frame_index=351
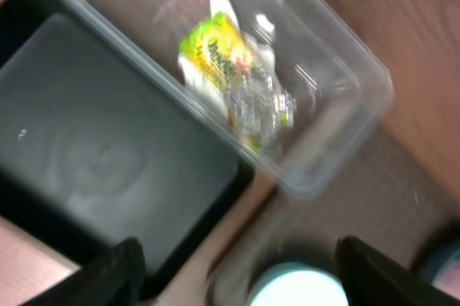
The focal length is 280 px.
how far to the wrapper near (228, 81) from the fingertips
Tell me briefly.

Looks like 0.222 metres.

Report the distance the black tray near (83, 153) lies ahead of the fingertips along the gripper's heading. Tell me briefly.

Still 0.183 metres.

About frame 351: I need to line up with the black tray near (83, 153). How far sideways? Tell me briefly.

Close to 0.159 metres left.

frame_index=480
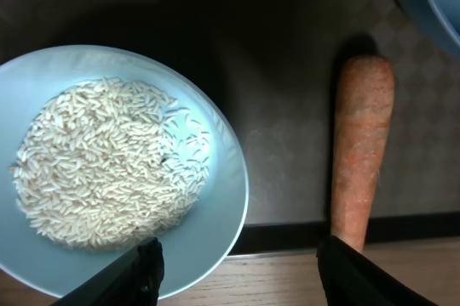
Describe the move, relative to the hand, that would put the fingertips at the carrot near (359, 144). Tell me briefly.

Estimate: 0.063 metres right, 0.014 metres up and 0.059 metres forward.

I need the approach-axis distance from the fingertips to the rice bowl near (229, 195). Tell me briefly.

About 0.045 metres along the axis.

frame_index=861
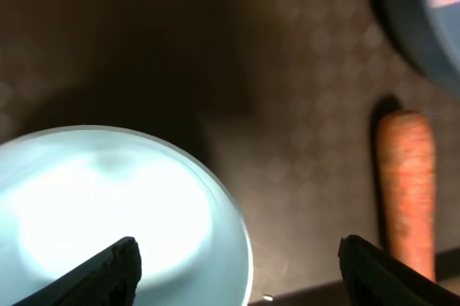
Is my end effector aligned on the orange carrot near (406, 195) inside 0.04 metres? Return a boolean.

False

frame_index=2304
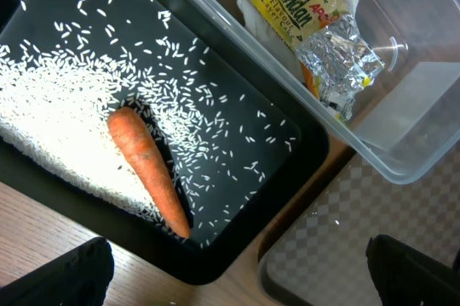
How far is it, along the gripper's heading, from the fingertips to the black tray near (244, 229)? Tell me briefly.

Roughly 0.140 metres.

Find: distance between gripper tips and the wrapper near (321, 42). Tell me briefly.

Roughly 0.189 metres.

